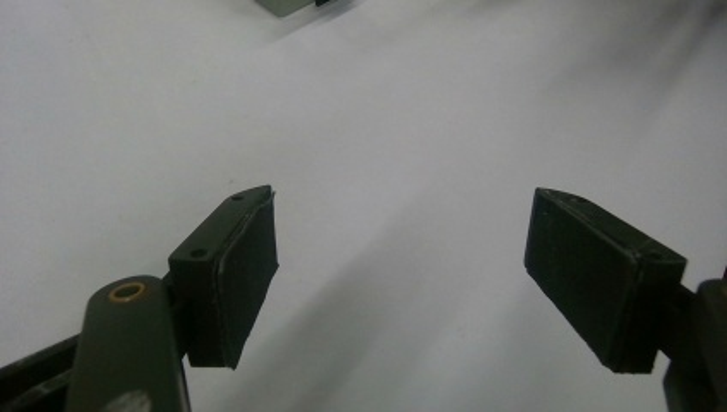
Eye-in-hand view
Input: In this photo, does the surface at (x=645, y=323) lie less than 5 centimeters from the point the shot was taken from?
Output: nope
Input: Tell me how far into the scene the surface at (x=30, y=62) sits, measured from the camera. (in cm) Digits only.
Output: 18.6
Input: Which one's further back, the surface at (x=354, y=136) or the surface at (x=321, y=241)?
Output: surface at (x=354, y=136)
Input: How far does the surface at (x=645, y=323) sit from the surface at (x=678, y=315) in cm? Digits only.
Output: 0.5
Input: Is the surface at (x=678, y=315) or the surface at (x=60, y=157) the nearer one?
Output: surface at (x=678, y=315)
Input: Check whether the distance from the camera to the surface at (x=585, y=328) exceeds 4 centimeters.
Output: yep
